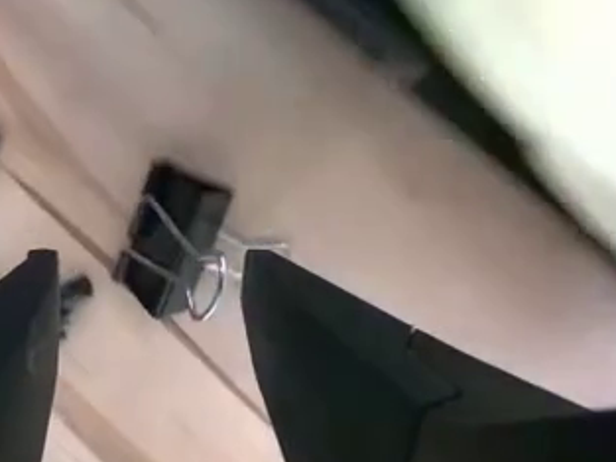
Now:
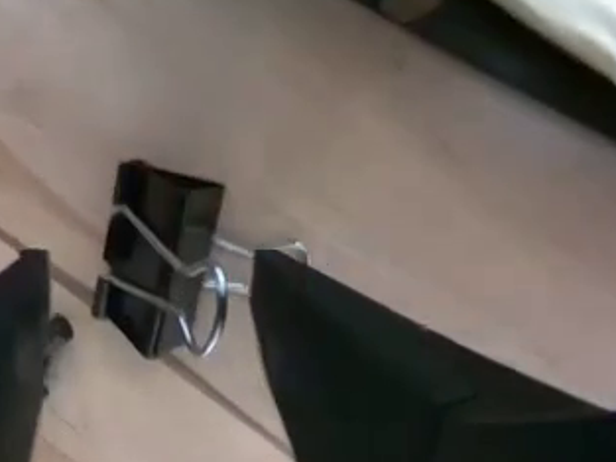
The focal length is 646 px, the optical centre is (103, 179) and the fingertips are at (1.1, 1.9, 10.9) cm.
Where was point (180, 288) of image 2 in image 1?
[188, 265]
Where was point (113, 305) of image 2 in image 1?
[129, 274]
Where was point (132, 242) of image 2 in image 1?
[153, 224]
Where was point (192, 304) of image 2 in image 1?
[195, 280]
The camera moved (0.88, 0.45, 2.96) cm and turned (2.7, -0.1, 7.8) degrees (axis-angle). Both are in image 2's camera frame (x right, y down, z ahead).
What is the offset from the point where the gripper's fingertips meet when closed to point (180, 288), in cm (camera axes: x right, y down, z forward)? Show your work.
In image 1: (188, 265)
Lens distortion: small
With the camera's turn undone = (188, 265) rotated by (-2.7, 0.1, -7.8) degrees = (203, 284)
Disparity in x = 203 − 180 = 23 px
Pixels from centre = 203 − 103 = 100 px
Depth = (focal length × move right − pixels from centre × move ahead) ÷ disparity = (646 × 0.88 − 100 × 2.96) ÷ 23 = (568.48 − 296) ÷ 23 = 272.48 ÷ 23 = 11.8 cm
Right of the camera = (x − centre x) × depth ÷ focal length = (180 − 103) × 11.8 ÷ 646 = 1.4 cm
Down from the camera = (y − centre y) × depth ÷ focal length = (288 − 179) × 11.8 ÷ 646 = 2.0 cm
Offset = (right, down, depth) − fingertips = (1.4, 2.0, 11.8) − (1.1, 1.9, 10.9) = (0.3, 0.1, 0.9) cm
Is that point where the fingertips would close? maybe
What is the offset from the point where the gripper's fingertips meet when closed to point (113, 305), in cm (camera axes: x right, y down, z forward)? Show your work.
In image 1: (129, 274)
Lens distortion: small
With the camera's turn undone = (129, 274) rotated by (-2.7, 0.1, -7.8) degrees = (145, 301)
Disparity in x = 145 − 113 = 32 px
Pixels from centre = 145 − 103 = 42 px
Depth = (focal length × move right − pixels from centre × move ahead) ÷ disparity = (646 × 0.88 − 42 × 2.96) ÷ 32 = (568.48 − 124.32) ÷ 32 = 444.16 ÷ 32 = 13.9 cm
Right of the camera = (x − centre x) × depth ÷ focal length = (113 − 103) × 13.9 ÷ 646 = 0.2 cm
Down from the camera = (y − centre y) × depth ÷ focal length = (305 − 179) × 13.9 ÷ 646 = 2.7 cm
Offset = (right, down, depth) − fingertips = (0.2, 2.7, 13.9) − (1.1, 1.9, 10.9) = (-0.9, 0.8, 3.0) cm
Is that point where the fingertips would close? no
